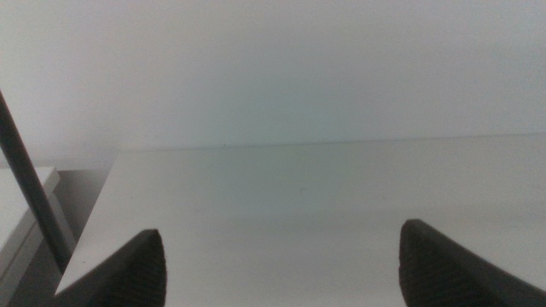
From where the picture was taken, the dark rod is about 15.9 inches away.
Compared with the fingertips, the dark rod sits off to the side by 10.8 inches left.
